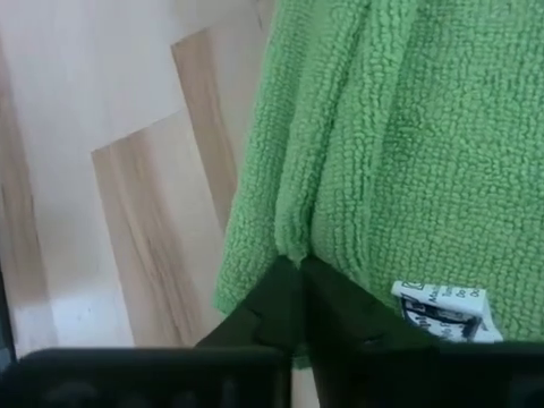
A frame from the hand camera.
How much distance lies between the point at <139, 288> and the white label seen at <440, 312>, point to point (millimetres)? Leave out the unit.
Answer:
91
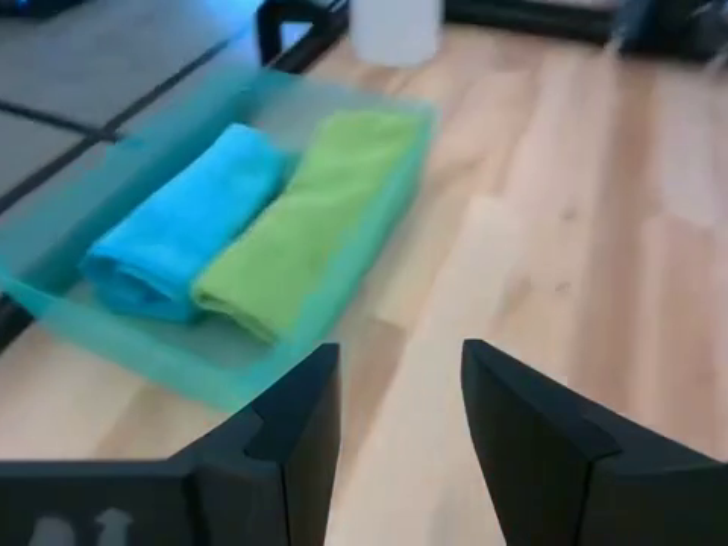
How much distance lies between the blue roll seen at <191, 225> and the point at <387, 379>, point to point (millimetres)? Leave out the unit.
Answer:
156
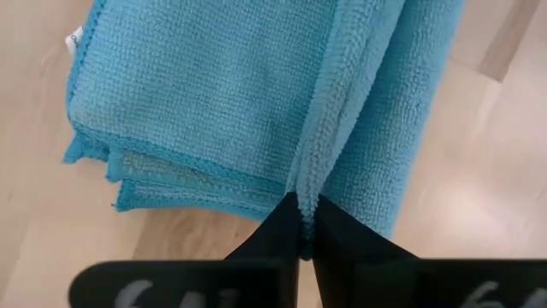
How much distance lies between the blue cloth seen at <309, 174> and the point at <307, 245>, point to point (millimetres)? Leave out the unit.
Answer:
24
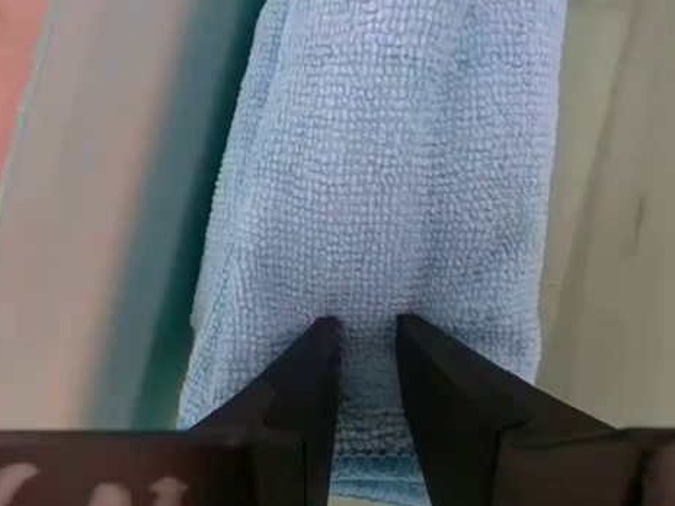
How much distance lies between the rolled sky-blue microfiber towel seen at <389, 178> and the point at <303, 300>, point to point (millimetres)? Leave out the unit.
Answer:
31
